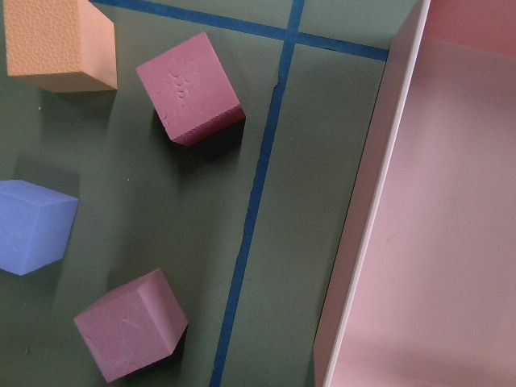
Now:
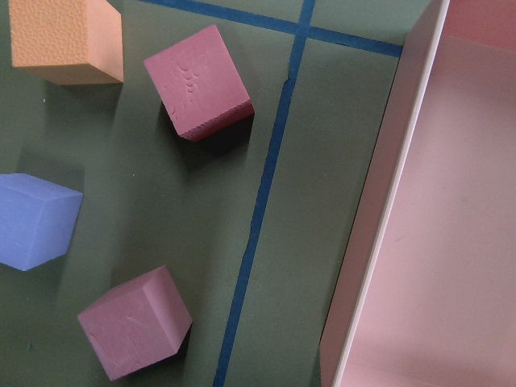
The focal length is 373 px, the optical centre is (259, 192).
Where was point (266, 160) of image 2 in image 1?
[258, 163]
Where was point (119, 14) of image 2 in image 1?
[112, 23]
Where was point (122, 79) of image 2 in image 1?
[116, 86]
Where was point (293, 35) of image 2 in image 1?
[281, 41]
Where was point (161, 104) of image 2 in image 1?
[154, 110]
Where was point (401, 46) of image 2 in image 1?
[387, 50]
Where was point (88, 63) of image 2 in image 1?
[81, 71]
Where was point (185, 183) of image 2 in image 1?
[178, 187]
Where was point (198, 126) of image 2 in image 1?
[190, 131]
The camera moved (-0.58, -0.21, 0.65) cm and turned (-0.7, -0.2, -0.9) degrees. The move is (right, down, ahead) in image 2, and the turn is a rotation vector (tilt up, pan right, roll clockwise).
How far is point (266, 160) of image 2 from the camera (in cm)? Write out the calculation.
In image 1: (258, 163)
Lens distortion: small
Without the rotation = (258, 163) rotated by (0.7, 0.2, 0.9) degrees = (260, 158)
Parallax in x = 260 - 266 = -6 px, too small to triangulate
Depth by eye ≈ 33.4 cm
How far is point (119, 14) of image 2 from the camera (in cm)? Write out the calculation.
In image 1: (112, 23)
Lens distortion: small
Without the rotation = (112, 23) rotated by (0.7, 0.2, 0.9) degrees = (115, 15)
Parallax in x = 115 - 119 = -4 px, too small to triangulate
Depth by eye ≈ 32.8 cm
